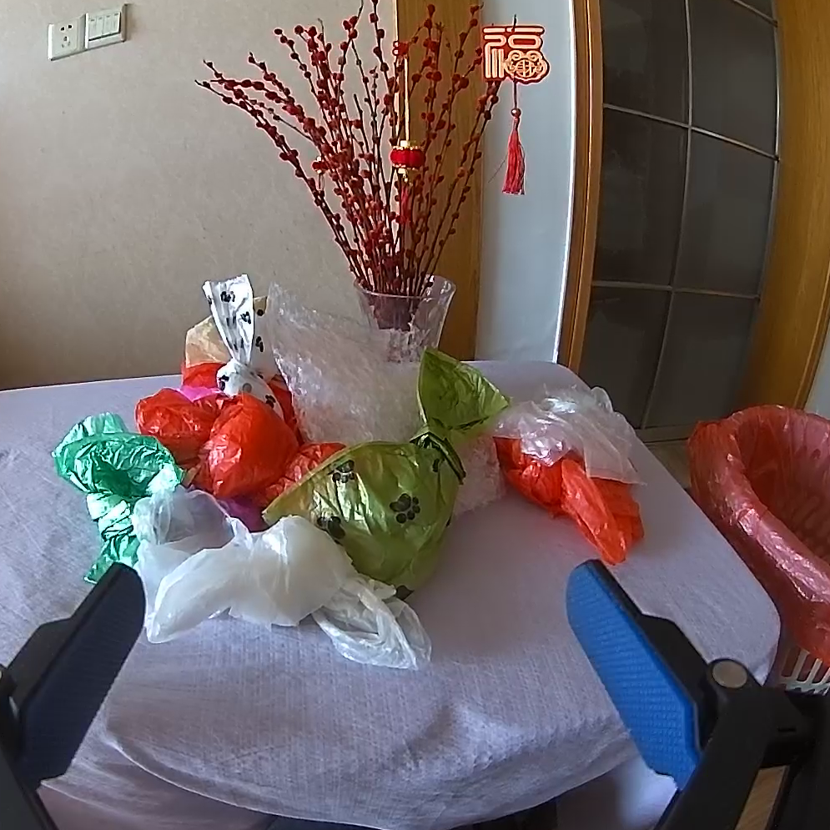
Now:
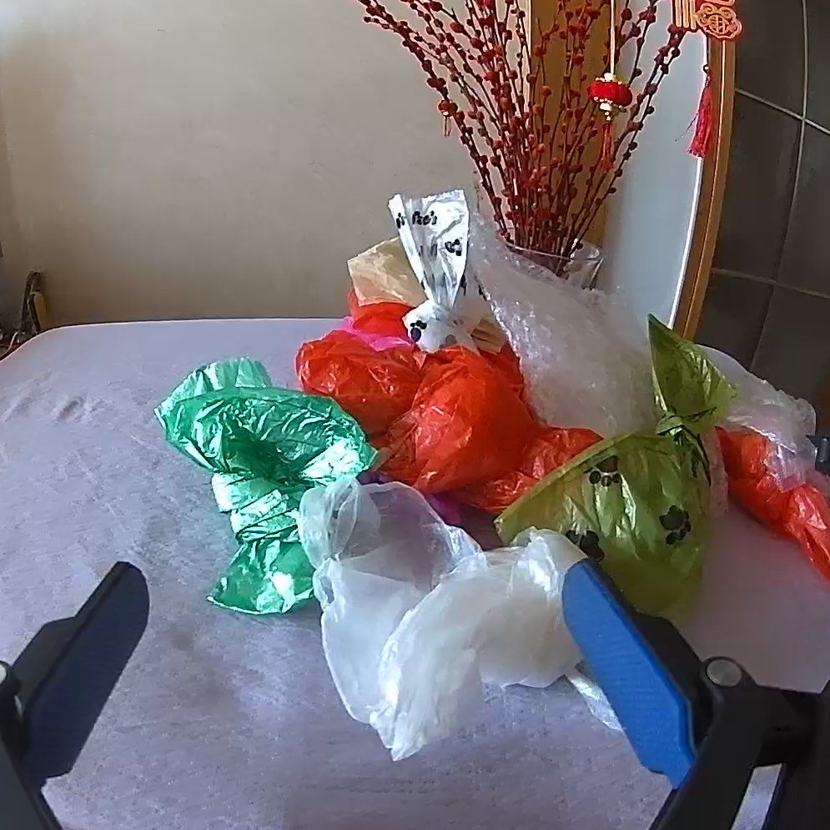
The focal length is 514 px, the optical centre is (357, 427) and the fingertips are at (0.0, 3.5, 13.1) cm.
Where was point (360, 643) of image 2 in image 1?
[155, 587]
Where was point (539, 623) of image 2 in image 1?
[271, 576]
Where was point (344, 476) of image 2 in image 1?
[164, 489]
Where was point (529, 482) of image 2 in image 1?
[290, 484]
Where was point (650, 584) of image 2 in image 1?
[381, 554]
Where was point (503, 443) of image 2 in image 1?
[266, 458]
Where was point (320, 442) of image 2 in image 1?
[155, 468]
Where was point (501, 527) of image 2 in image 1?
[266, 516]
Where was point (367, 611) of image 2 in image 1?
[164, 570]
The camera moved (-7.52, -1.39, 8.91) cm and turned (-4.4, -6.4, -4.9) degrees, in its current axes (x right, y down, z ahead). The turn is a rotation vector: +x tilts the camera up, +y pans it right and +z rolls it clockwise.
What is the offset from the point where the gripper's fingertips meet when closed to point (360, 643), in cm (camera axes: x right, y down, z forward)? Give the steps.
In image 1: (155, 587)
Lens distortion: too large to triangulate
Depth by eye ≈ 14.2 cm
Right of the camera ≈ 0.1 cm
Down from the camera ≈ 6.4 cm
From the fingertips = (right, down, depth) − fingertips = (0.1, 6.4, 14.2) − (0.0, 3.5, 13.1) = (0.1, 2.9, 1.1) cm
Between the fingers? no
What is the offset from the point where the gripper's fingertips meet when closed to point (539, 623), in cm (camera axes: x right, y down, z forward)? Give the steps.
In image 1: (271, 576)
Lens distortion: too large to triangulate
Depth by eye ≈ 14.6 cm
Right of the camera ≈ 5.7 cm
Down from the camera ≈ 6.2 cm
From the fingertips = (right, down, depth) − fingertips = (5.7, 6.2, 14.6) − (0.0, 3.5, 13.1) = (5.7, 2.7, 1.5) cm
Between the fingers? no
